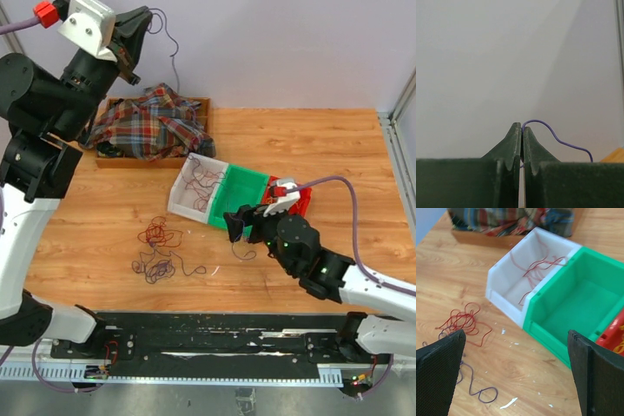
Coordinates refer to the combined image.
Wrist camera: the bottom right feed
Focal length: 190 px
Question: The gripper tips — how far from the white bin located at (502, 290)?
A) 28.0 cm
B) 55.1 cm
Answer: A

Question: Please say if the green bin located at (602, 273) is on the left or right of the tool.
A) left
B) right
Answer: B

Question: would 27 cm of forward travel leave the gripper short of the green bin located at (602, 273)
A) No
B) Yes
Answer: A

